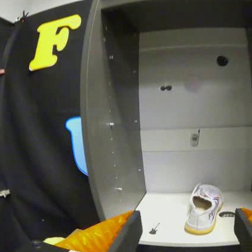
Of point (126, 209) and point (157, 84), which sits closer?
point (126, 209)

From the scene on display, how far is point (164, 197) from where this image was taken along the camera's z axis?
544mm

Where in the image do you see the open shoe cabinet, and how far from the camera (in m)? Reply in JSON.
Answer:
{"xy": [113, 146], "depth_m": 0.417}

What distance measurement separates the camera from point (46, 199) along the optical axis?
0.826 m

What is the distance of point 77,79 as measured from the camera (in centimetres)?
77.0

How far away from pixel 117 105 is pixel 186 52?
0.293 metres

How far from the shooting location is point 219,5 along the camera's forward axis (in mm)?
313

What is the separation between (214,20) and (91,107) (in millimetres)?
412

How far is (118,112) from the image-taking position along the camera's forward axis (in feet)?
1.486

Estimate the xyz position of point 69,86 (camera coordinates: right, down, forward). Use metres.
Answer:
(-0.242, -0.179, 0.778)

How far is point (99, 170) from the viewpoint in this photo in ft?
1.159

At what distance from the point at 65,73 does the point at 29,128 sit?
0.316 metres

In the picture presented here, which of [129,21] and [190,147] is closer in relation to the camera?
[129,21]

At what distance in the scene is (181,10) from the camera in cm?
37.0

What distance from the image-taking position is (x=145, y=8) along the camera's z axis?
0.356 meters

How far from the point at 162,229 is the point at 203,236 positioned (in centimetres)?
9.4

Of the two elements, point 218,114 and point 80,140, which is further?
point 80,140

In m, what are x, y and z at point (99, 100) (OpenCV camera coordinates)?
(-0.053, -0.054, 0.371)
